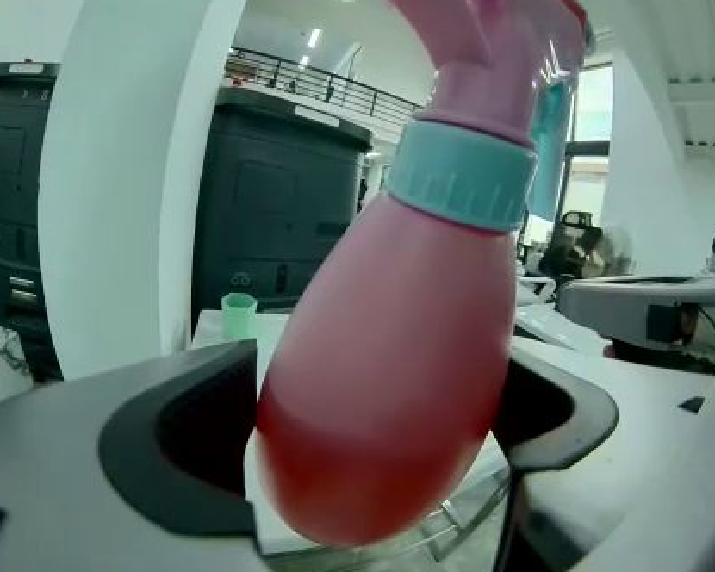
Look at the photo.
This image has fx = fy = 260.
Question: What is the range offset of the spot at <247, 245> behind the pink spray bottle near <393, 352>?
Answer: 590 millimeters

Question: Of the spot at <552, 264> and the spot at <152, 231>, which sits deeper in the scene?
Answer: The spot at <552, 264>

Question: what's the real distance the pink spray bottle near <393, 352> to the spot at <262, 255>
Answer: 683 millimeters

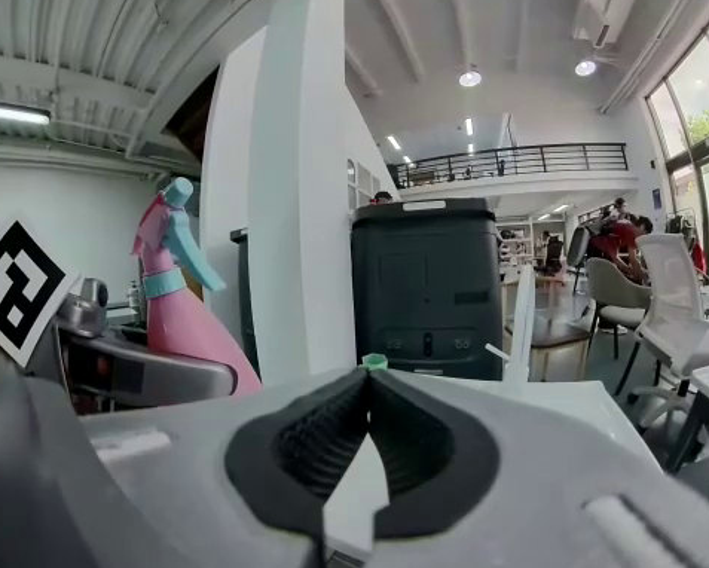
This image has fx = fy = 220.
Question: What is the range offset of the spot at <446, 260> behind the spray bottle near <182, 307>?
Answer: 552 millimeters

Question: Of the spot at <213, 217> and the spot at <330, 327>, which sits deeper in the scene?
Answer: The spot at <213, 217>

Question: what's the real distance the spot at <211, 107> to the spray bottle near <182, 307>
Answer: 1665 millimeters

